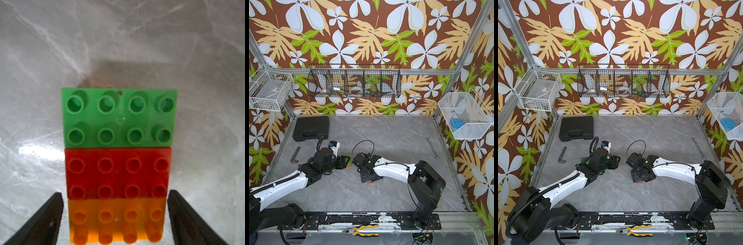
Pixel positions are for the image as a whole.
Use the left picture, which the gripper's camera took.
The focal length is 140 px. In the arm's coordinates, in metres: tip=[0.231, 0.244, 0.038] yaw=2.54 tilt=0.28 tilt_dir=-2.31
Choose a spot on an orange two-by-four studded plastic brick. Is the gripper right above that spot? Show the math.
Orange two-by-four studded plastic brick: at (116, 220)
Spot straight below the gripper: (112, 200)
Offset right in the image ~ 0.002 m
Offset up in the image ~ -0.007 m
Image right, in the arm's axes = (cos(yaw), sin(yaw)) = (cos(2.54), sin(2.54)) = (-0.824, 0.566)
Image up, in the arm's axes = (-sin(yaw), cos(yaw)) = (-0.566, -0.824)
Move = offset right * image right + offset up * image up = 0.002 * (-0.824, 0.566) + (-0.007) * (-0.566, -0.824) = (0.002, 0.007) m
New position = tip + move = (0.231, 0.244) + (0.002, 0.007) = (0.233, 0.251) m
Length of the move = sqrt(0.002**2 + 0.007**2) = 0.007 m
Lined up (within 0.02 m)? 0.007 < 0.02, so yes
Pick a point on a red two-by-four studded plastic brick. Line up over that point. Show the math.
Red two-by-four studded plastic brick: at (117, 174)
Spot straight below the gripper: (112, 200)
Offset right in the image ~ 0.003 m
Offset up in the image ~ 0.024 m
Image right, in the arm's axes = (cos(yaw), sin(yaw)) = (cos(2.54), sin(2.54)) = (-0.824, 0.566)
Image up, in the arm's axes = (-sin(yaw), cos(yaw)) = (-0.566, -0.824)
Move = offset right * image right + offset up * image up = 0.003 * (-0.824, 0.566) + 0.024 * (-0.566, -0.824) = (-0.016, -0.018) m
New position = tip + move = (0.231, 0.244) + (-0.016, -0.018) = (0.215, 0.226) m
Length of the move = sqrt((-0.016)**2 + (-0.018)**2) = 0.024 m
Lined up before the move (within 0.02 m)? 0.024 >= 0.02, so no
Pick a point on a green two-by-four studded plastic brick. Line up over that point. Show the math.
Green two-by-four studded plastic brick: at (119, 117)
Spot straight below the gripper: (112, 200)
Offset right in the image ~ 0.003 m
Offset up in the image ~ 0.056 m
Image right, in the arm's axes = (cos(yaw), sin(yaw)) = (cos(2.54), sin(2.54)) = (-0.824, 0.566)
Image up, in the arm's axes = (-sin(yaw), cos(yaw)) = (-0.566, -0.824)
Move = offset right * image right + offset up * image up = 0.003 * (-0.824, 0.566) + 0.056 * (-0.566, -0.824) = (-0.034, -0.044) m
New position = tip + move = (0.231, 0.244) + (-0.034, -0.044) = (0.197, 0.200) m
Length of the move = sqrt((-0.034)**2 + (-0.044)**2) = 0.056 m
Lined up before the move (within 0.02 m)? 0.056 >= 0.02, so no
